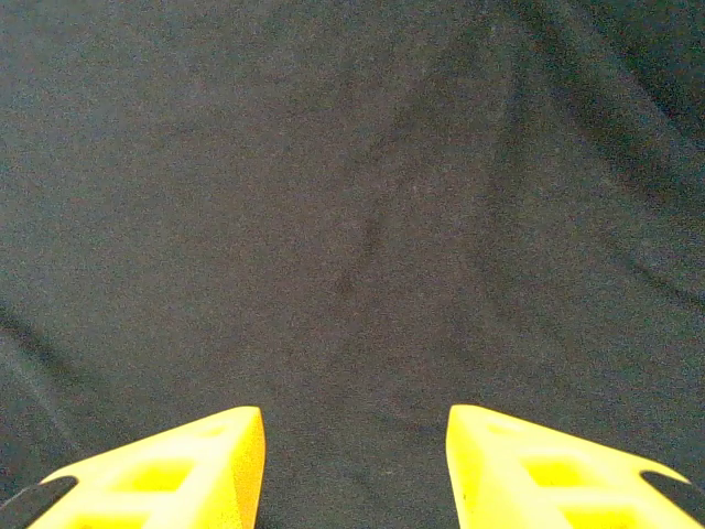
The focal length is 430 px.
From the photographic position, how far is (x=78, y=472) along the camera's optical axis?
0.07 m

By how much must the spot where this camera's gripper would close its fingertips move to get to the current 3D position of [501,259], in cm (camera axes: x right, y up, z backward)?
(6.3, 3.8, -8.7)

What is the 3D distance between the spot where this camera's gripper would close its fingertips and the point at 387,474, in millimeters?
132

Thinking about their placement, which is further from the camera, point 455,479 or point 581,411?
point 581,411

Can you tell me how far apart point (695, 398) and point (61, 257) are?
33.1cm

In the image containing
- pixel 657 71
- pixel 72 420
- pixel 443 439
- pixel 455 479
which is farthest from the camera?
pixel 72 420

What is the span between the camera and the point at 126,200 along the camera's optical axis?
245 mm

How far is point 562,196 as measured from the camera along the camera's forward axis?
17.0 centimetres

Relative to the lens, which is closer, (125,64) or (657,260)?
(657,260)

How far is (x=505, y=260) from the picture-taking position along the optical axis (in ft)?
0.59

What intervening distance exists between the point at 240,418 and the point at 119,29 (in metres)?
0.24

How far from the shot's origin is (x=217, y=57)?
0.22m

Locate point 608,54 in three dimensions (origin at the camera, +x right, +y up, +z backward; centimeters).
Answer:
(9.7, 7.9, -16.0)

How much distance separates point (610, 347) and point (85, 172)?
28.6 cm

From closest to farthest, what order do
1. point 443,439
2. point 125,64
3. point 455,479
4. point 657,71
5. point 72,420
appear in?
point 455,479, point 657,71, point 443,439, point 125,64, point 72,420

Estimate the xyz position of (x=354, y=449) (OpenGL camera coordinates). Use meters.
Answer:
(0.003, -0.090, -0.211)

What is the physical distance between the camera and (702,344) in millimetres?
159

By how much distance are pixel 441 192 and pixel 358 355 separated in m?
0.08

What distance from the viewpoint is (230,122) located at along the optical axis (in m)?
0.22

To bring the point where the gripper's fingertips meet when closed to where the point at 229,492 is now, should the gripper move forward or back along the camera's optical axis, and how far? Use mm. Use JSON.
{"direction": "back", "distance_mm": 23}

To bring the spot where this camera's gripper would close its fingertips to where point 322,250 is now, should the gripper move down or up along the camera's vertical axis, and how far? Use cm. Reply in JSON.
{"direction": "up", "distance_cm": 4.2}

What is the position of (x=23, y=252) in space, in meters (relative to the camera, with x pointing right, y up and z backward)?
(-0.210, 0.008, -0.278)

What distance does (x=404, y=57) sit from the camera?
185 mm

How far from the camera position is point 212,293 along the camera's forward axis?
231mm

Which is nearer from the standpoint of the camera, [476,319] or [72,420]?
[476,319]

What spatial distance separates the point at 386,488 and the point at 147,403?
0.483 ft

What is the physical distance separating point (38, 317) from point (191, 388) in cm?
12.5
